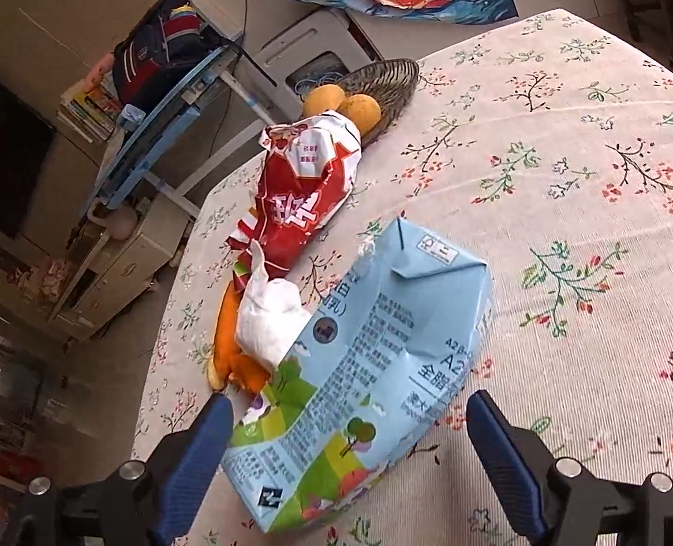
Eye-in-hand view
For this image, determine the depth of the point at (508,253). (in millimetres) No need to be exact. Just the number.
150
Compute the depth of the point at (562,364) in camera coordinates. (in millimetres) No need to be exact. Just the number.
109
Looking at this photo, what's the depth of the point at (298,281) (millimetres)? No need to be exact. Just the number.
235
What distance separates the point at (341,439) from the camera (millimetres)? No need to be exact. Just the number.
111
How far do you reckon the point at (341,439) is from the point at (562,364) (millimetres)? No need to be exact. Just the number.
86
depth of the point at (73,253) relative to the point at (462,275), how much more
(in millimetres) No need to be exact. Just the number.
1619
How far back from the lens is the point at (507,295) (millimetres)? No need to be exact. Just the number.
140
